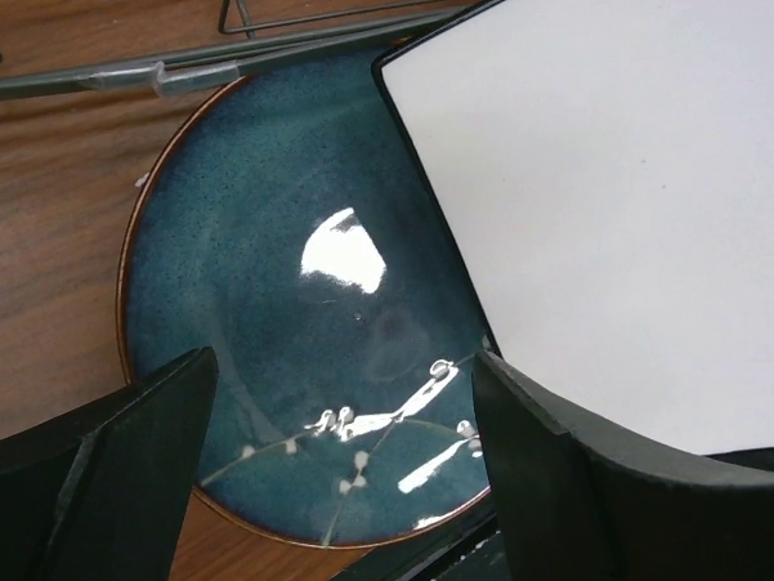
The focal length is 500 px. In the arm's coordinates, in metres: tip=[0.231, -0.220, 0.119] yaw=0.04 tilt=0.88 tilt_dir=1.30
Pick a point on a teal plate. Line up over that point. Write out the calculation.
Teal plate: pixel (286, 314)
Where the gripper would land: (290, 331)
Gap right in the image ≈ -0.002 m
Gap up in the image ≈ 0.007 m
Image right, in the arm's axes = (cos(yaw), sin(yaw)) = (cos(0.04), sin(0.04)) = (0.999, 0.040)
Image up, in the arm's axes = (-sin(yaw), cos(yaw)) = (-0.040, 0.999)
Move = gap right × image right + gap up × image up = -0.002 × (0.999, 0.040) + 0.007 × (-0.040, 0.999) = (-0.002, 0.007) m
Goal = tip + move = (0.231, -0.220) + (-0.002, 0.007) = (0.229, -0.213) m
Distance to move = √((-0.002)² + 0.007²) = 0.007 m
Lined up before the move (within 0.02 m)? 0.007 < 0.02, so yes
